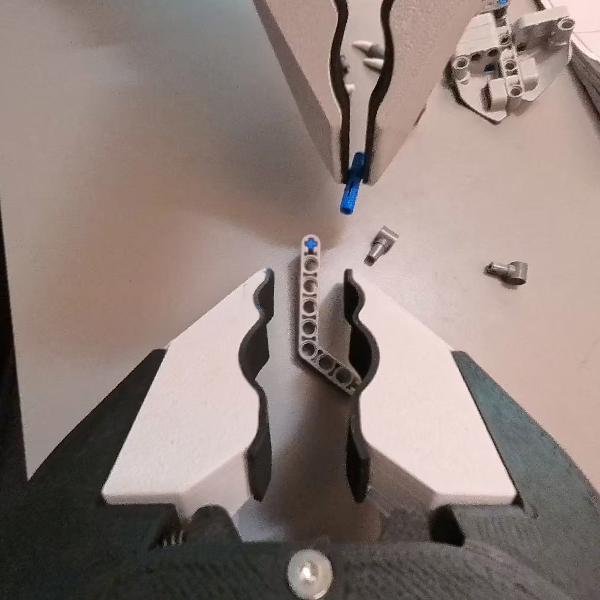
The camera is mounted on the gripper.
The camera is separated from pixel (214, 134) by 177 millimeters.
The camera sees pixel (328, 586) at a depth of 48 millimeters.
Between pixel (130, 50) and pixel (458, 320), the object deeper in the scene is pixel (130, 50).
